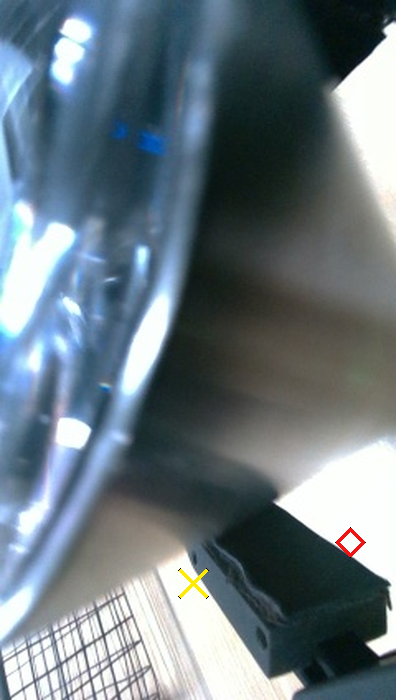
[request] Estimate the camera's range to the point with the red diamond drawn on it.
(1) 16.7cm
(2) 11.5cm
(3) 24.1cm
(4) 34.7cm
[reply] (1)
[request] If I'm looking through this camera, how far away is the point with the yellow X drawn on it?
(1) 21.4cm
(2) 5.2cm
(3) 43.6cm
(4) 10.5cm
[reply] (1)
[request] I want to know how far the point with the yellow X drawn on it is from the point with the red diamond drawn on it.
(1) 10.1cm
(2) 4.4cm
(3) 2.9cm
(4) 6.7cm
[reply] (1)
